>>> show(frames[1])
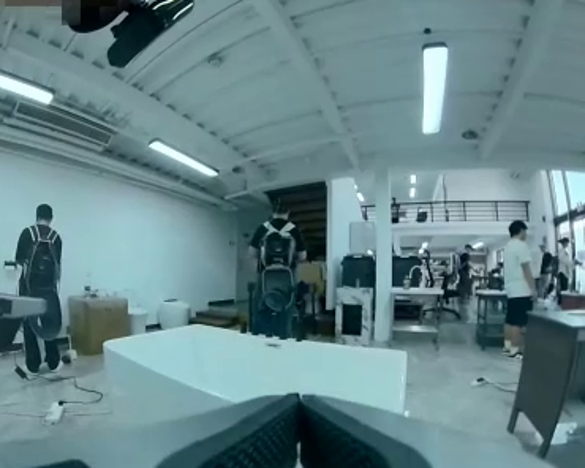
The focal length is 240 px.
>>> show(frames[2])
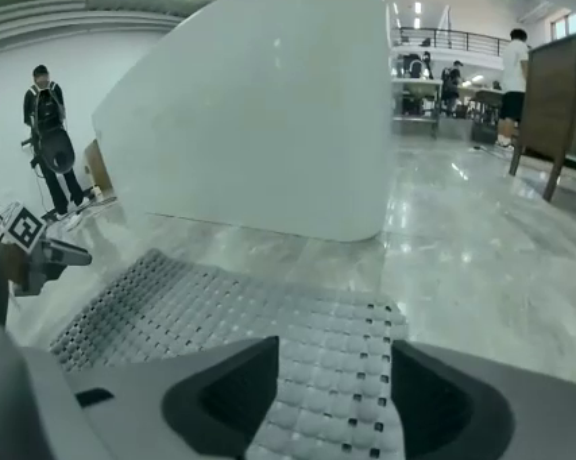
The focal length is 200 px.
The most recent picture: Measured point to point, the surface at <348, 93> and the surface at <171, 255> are 0.59 m apart.
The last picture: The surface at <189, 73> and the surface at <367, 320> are 0.67 m apart.
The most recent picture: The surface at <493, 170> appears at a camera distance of 0.85 m.
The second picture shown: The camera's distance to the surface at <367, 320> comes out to 0.27 m.
